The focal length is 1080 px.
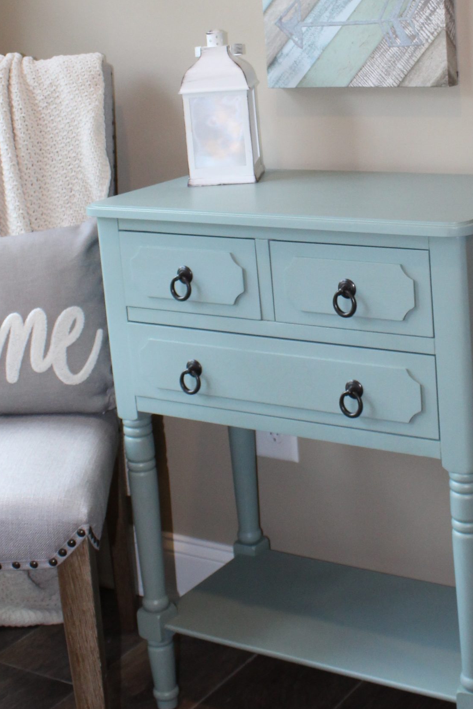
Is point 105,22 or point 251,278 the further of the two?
point 105,22

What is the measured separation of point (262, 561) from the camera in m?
2.03

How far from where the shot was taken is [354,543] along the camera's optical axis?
203 cm

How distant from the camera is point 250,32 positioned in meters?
1.88

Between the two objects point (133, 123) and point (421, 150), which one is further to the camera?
point (133, 123)

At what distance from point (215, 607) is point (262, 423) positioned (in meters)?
0.43

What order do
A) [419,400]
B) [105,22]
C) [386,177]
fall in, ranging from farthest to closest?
[105,22], [386,177], [419,400]

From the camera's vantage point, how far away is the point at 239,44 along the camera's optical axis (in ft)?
5.54

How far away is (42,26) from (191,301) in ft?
2.81

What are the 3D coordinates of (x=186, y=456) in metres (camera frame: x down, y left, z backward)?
(0.20, 0.10, -2.22)

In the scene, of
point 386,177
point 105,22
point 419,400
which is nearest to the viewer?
point 419,400

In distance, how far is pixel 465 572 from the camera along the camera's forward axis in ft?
4.88

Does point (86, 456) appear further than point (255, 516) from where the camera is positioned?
No

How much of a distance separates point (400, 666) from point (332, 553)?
0.43 meters

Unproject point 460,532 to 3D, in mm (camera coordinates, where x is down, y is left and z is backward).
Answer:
(236, -299, -1473)

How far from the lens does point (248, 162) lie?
173cm

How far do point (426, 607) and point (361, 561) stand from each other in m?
0.24

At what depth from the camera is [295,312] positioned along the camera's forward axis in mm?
1509

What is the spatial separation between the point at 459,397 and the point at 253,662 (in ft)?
2.80

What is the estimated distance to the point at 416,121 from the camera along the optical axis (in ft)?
5.73

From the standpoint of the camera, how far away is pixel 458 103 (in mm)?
1698

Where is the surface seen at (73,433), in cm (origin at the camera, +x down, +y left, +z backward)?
(12, 26, -172)

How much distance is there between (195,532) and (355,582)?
0.45 m
